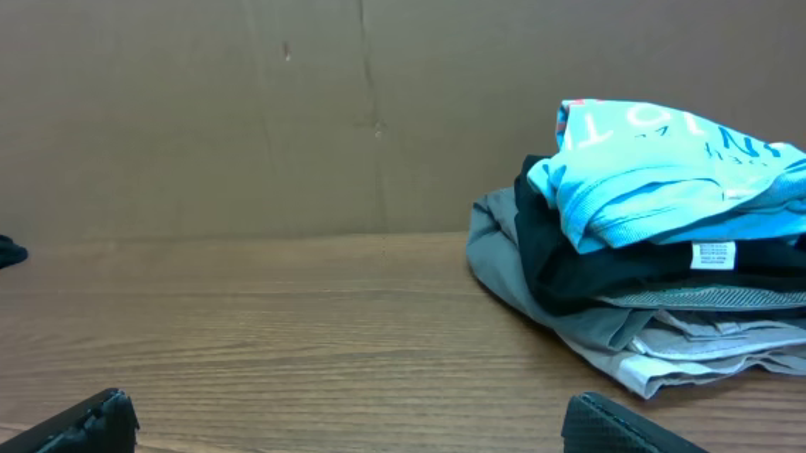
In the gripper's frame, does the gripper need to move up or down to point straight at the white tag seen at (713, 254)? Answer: Down.
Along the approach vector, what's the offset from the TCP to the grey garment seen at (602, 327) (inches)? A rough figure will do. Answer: 8 in.
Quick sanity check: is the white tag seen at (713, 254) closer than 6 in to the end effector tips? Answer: Nope.
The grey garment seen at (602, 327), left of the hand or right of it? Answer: Right.
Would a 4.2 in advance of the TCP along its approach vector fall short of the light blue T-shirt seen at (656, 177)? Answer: Yep.
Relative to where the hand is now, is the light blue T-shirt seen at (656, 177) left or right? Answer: Right.
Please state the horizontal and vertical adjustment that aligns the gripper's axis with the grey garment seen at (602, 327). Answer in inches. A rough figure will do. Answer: Right 7 in; down 5 in.
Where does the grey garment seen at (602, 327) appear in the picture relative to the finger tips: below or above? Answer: Above.
